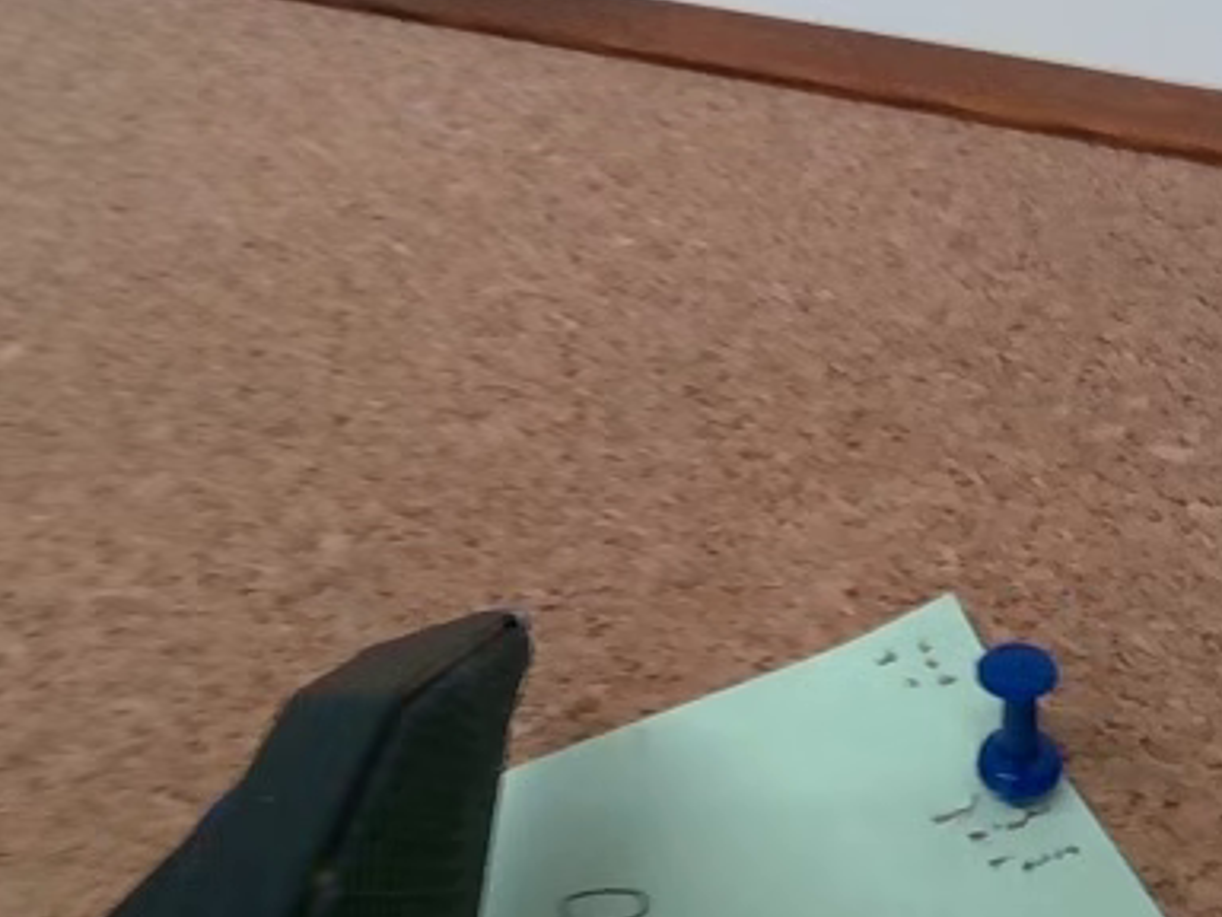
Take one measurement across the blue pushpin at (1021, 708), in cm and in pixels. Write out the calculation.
Actual span ~ 1.4 cm
Edge pixels: (1021, 644), (1021, 807)
Span in pixels = 807 - 644 = 163 px
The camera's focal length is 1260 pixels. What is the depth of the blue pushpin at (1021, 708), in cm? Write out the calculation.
Distance = focal length * actual span / span in pixels = 1260 * 1.4 / 163 = 10.8 cm
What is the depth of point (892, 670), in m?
0.119
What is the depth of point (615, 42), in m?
0.206
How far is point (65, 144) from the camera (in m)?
0.192
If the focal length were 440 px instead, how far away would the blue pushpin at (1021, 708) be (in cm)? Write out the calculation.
Distance = focal length * actual span / span in pixels = 440 * 1.4 / 163 = 3.8 cm
